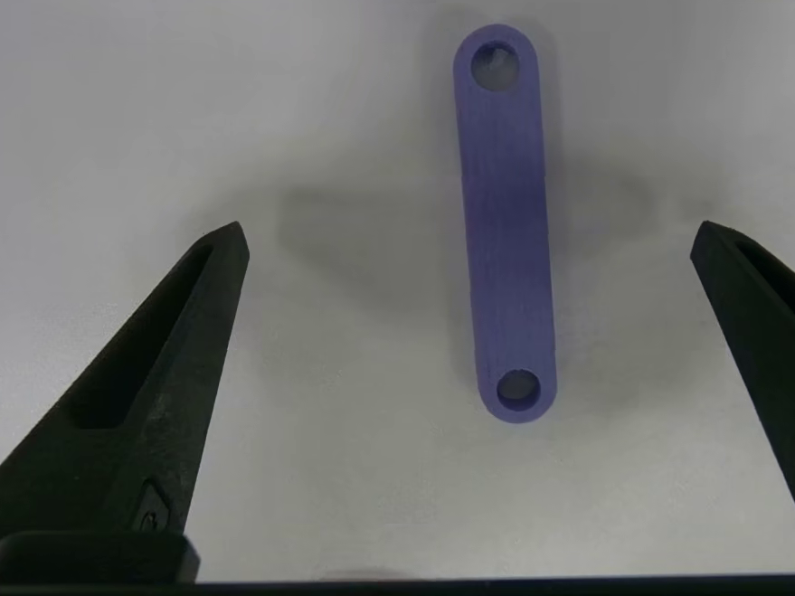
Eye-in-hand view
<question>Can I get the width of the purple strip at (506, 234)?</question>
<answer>0.018 metres.</answer>
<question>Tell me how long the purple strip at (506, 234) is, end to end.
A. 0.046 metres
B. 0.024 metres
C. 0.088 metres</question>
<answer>C</answer>
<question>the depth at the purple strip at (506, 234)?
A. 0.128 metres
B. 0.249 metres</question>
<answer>A</answer>
